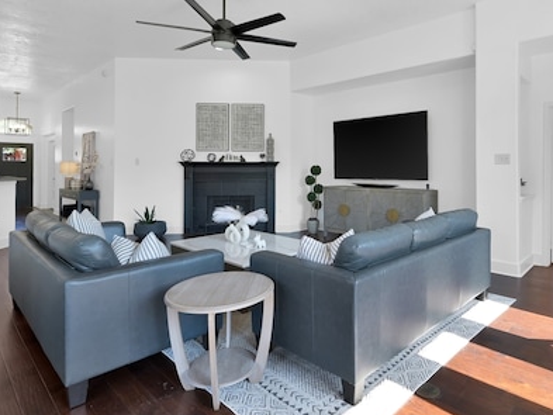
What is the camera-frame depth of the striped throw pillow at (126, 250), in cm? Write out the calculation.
Opposite edges: (132, 240), (121, 264)
Physical size across the view: about 18.0 cm
Apparent size = sqrt((132 - 121)^2 + (264 - 240)^2) = 26 px
Focal length: about 370 px
Depth = focal length * physical size / apparent size = 370 * 18.0 / 26 = 256.2 cm
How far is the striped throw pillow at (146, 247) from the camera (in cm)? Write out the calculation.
Opposite edges: (128, 261), (171, 253)
Physical size across the view: about 28.4 cm
Apparent size = sqrt((171 - 128)^2 + (261 - 253)^2) = 44 px
Depth = focal length * physical size / apparent size = 370 * 28.4 / 44 = 238.8 cm
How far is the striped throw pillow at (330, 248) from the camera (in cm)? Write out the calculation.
Opposite edges: (299, 241), (354, 234)
Physical size across the view: about 34.1 cm
Apparent size = sqrt((354 - 299)^2 + (241 - 234)^2) = 55 px
Depth = focal length * physical size / apparent size = 370 * 34.1 / 55 = 229.4 cm
